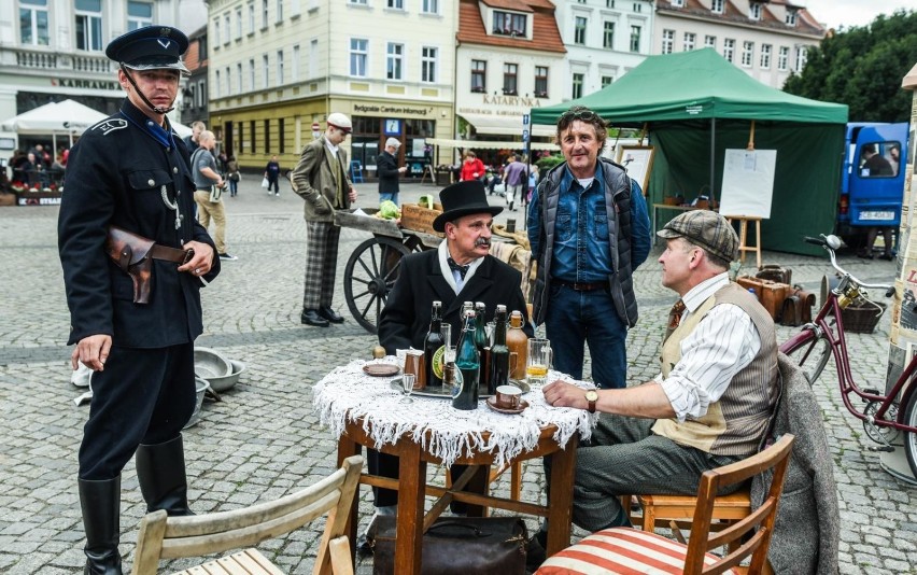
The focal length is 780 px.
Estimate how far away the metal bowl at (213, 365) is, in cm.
549.2
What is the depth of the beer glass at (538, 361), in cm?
307.8
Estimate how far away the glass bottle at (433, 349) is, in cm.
288.7
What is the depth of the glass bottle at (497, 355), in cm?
282.0
